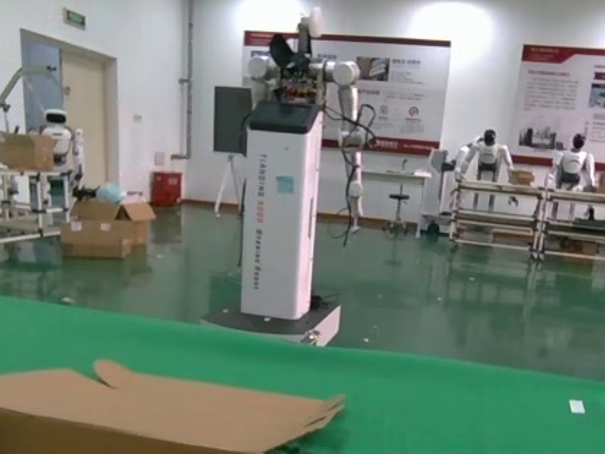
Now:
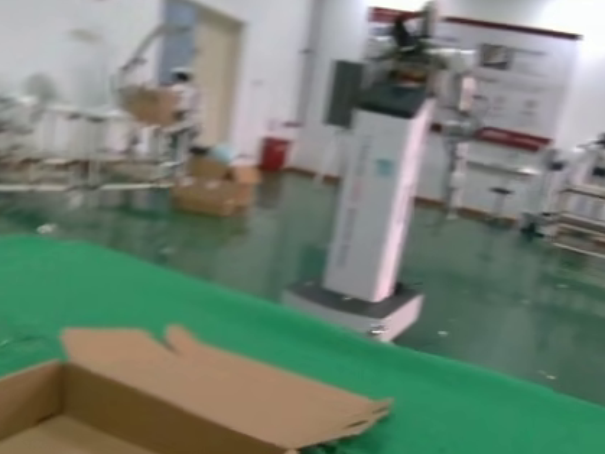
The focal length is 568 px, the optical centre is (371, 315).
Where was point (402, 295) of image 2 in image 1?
[320, 309]
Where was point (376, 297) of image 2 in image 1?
[296, 313]
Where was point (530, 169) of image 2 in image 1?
[423, 173]
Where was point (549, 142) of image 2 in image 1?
[436, 145]
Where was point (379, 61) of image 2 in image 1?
[264, 81]
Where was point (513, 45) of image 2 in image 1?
[388, 56]
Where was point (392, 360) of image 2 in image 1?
[332, 361]
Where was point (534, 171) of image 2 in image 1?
[427, 174]
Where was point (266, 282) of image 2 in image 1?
[180, 316]
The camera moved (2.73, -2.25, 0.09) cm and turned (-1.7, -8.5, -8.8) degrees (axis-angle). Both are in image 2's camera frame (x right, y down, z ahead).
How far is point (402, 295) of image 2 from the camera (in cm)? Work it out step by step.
In image 1: (320, 309)
Lens distortion: small
Corrected for the turn = (320, 309) rotated by (1.7, 8.5, 8.8) degrees = (407, 291)
Disparity in x = 407 − 402 = 5 px, too small to triangulate
Depth by eye ≈ 288.3 cm
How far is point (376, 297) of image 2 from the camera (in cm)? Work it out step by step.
In image 1: (296, 313)
Lens distortion: small
Corrected for the turn = (296, 313) rotated by (1.7, 8.5, 8.8) degrees = (383, 291)
Disparity in x = 383 − 376 = 7 px, too small to triangulate
Depth by eye ≈ 269.5 cm
